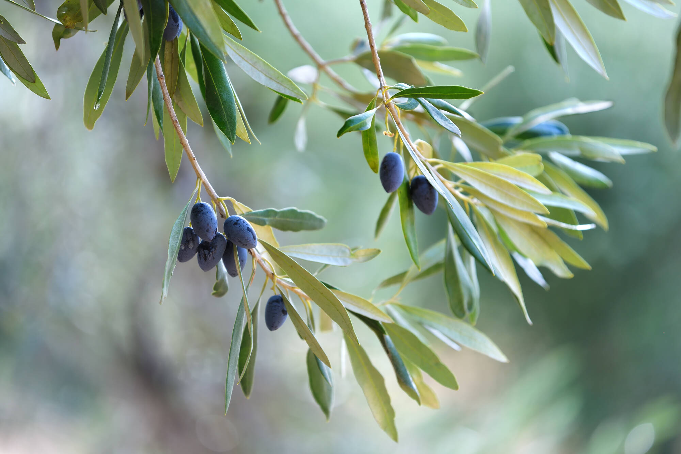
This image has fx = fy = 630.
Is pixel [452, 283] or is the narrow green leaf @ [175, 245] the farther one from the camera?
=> pixel [452, 283]
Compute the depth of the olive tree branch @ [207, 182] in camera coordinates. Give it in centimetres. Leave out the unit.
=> 29.9
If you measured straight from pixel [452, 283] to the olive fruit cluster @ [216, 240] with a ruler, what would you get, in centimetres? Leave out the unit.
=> 16.6
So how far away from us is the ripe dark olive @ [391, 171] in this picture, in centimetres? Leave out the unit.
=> 31.4
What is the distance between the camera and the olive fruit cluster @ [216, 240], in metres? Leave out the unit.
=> 0.298
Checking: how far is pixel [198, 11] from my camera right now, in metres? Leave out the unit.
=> 0.242
